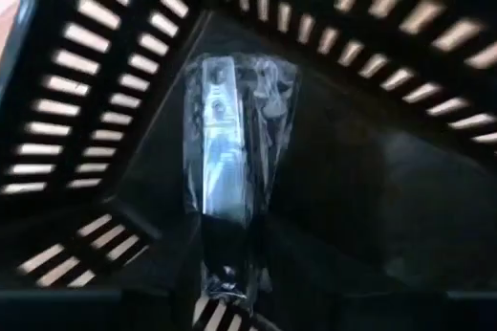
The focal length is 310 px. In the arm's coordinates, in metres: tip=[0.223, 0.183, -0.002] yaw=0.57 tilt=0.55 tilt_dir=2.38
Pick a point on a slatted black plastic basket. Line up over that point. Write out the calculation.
Slatted black plastic basket: pixel (41, 143)
Where the gripper would land: (234, 229)
Error right in the picture ≈ -0.055 m
Error up in the picture ≈ 0.025 m
Picture right, in the arm's axes = (cos(yaw), sin(yaw)) = (cos(0.57), sin(0.57)) = (0.842, 0.540)
Picture up, in the arm's axes = (-sin(yaw), cos(yaw)) = (-0.540, 0.842)
Move = error right * picture right + error up * picture up = -0.055 * (0.842, 0.540) + 0.025 * (-0.540, 0.842) = (-0.060, -0.009) m
New position = tip + move = (0.223, 0.183) + (-0.060, -0.009) = (0.163, 0.174) m
Length of the move = sqrt((-0.060)^2 + (-0.009)^2) = 0.061 m
Lined up already (within 0.02 m)? 0.061 >= 0.02, so no
